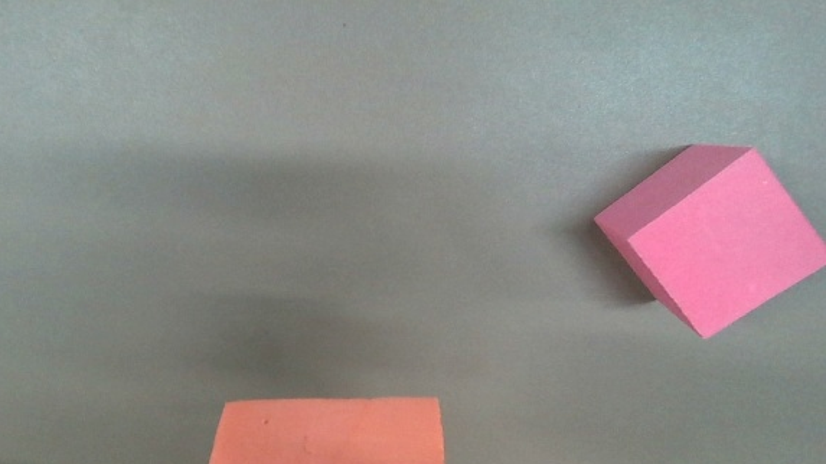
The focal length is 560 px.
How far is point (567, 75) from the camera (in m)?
0.277
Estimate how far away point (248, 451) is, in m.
0.148
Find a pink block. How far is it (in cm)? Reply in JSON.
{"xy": [712, 232], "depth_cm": 23.2}
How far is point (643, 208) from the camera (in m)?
0.254
